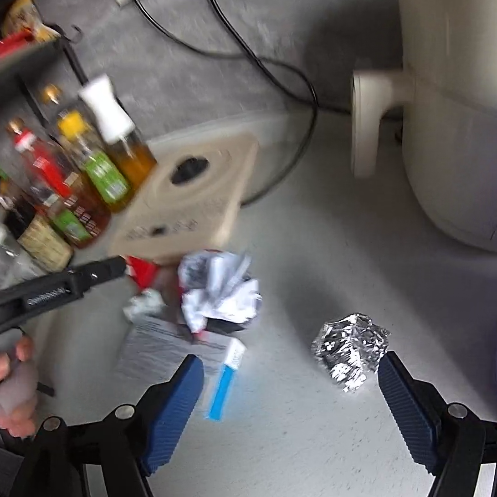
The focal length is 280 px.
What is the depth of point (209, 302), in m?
0.183
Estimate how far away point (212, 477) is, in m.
0.162
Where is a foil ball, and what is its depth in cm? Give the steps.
Location: (351, 351)
Edges: (326, 370), (374, 323)
Size in the image = sqrt((374 - 326)^2 + (370 - 323)^2) = 67 px
Real size ≈ 4.2 cm
Distance from the camera = focal length * real size / size in the image = 280 * 4.2 / 67 = 17.6 cm
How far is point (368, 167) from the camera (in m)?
0.255
